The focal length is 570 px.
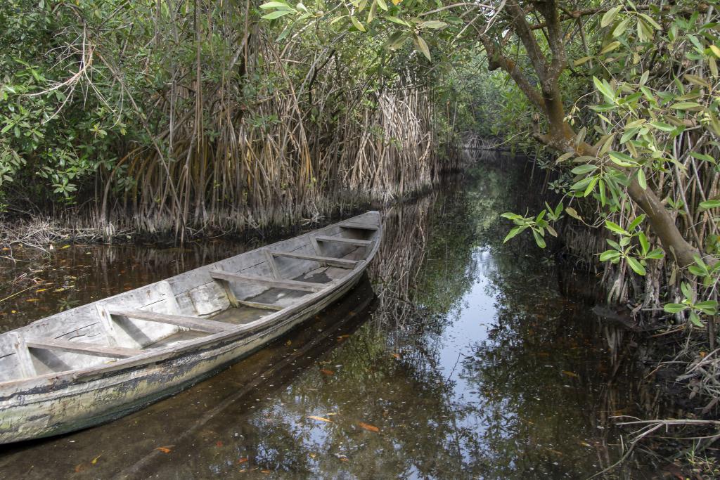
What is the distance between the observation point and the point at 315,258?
6.67 meters

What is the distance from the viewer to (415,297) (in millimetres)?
7043

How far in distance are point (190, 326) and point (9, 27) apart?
456cm

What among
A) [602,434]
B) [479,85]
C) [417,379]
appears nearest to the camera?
[602,434]

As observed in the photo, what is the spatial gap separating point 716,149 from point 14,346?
18.0 ft

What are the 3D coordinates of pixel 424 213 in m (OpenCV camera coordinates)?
(1.45, -0.60, 12.90)

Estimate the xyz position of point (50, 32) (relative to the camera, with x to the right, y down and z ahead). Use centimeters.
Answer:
(-376, -252, 697)

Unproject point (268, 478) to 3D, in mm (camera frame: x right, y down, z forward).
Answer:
(-537, 1394, 3355)

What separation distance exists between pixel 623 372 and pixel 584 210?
137 inches

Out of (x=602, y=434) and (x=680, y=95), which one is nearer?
(x=680, y=95)

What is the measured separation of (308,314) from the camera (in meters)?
5.64

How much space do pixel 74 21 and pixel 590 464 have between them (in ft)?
22.7

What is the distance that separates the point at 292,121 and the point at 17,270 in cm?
481

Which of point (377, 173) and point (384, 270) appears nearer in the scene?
point (384, 270)

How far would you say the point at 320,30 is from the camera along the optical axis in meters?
5.82

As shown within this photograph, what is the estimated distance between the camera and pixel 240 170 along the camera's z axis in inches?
344

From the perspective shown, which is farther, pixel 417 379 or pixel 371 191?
pixel 371 191

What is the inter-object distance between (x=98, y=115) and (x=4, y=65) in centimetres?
115

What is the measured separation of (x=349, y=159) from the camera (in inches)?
475

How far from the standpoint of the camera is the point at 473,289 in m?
7.41

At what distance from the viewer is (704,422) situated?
11.0 feet

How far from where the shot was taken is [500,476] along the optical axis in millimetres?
3471

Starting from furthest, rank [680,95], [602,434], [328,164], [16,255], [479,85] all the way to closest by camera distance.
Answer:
1. [479,85]
2. [328,164]
3. [16,255]
4. [602,434]
5. [680,95]
